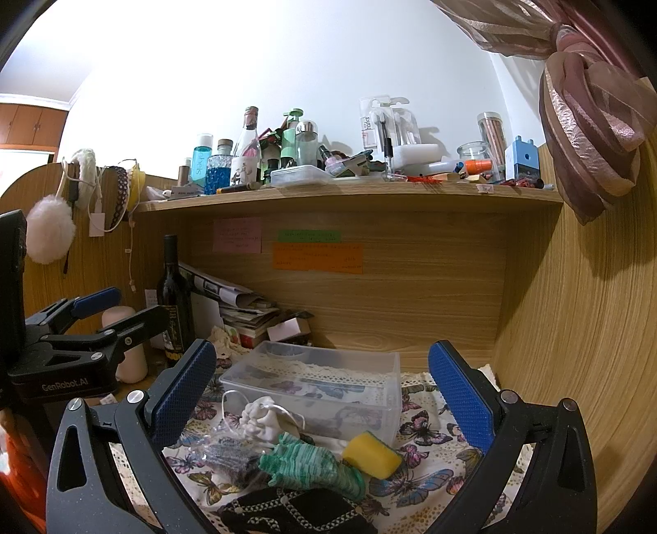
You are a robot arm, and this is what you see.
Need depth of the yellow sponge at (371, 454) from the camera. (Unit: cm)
The estimated depth of the yellow sponge at (371, 454) from the camera is 22.8 centimeters.
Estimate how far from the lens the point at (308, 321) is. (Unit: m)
The distance from the camera to the point at (308, 321) is 0.580 meters.
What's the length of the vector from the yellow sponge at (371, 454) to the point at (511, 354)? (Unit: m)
A straight line from the yellow sponge at (371, 454) to the point at (511, 354) would be 0.338 meters long.
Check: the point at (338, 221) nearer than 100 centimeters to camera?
yes
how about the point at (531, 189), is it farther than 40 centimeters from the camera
no
